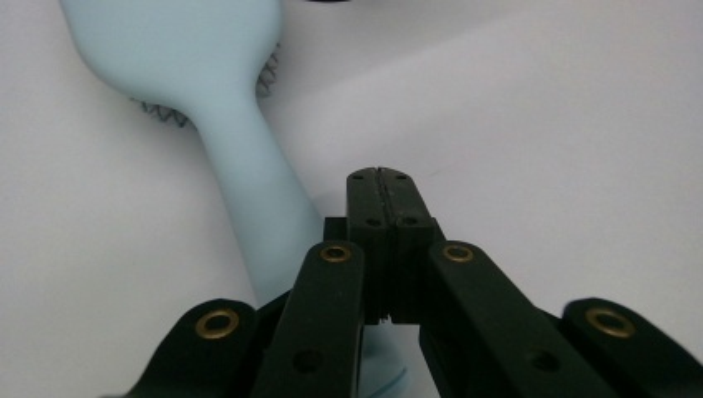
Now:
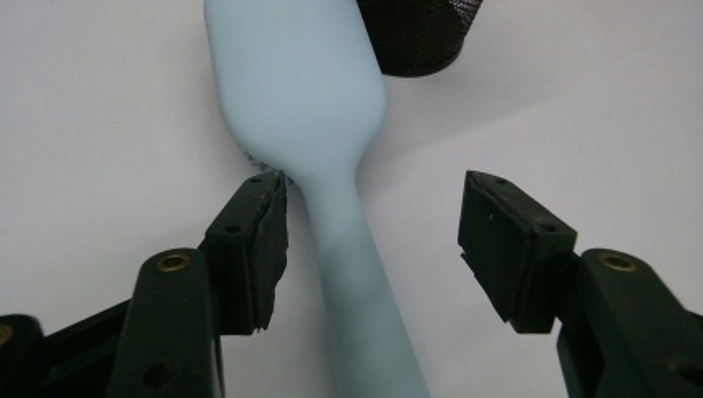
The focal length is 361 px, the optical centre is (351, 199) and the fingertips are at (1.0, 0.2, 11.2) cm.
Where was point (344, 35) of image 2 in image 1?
out of view
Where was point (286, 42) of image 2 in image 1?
out of view
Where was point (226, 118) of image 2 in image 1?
[80, 51]
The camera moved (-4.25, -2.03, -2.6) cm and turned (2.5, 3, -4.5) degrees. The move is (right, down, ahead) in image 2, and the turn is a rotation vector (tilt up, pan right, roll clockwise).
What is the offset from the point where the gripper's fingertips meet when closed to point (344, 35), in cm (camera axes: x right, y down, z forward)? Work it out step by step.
Same point in image 1: out of view, so can't triangulate
Depth ≈ 16.0 cm
Right of the camera = (x - centre x) × depth / focal length = (344 - 351) × 16.0 / 361 = -0.3 cm
Down from the camera = (y - centre y) × depth / focal length = (35 - 199) × 16.0 / 361 = -7.3 cm
Offset = (right, down, depth) - fingertips = (-0.3, -7.3, 16.0) - (1.0, 0.2, 11.2) = (-1.3, -7.5, 4.8) cm
Between the fingers? no
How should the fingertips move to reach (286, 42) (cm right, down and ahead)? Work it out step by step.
Same point in image 1: out of view, so can't triangulate
Depth ≈ 15.0 cm
Right of the camera = (x - centre x) × depth / focal length = (286 - 351) × 15.0 / 361 = -2.7 cm
Down from the camera = (y - centre y) × depth / focal length = (42 - 199) × 15.0 / 361 = -6.5 cm
Offset = (right, down, depth) - fingertips = (-2.7, -6.5, 15.0) - (1.0, 0.2, 11.2) = (-3.7, -6.7, 3.8) cm
Between the fingers? no
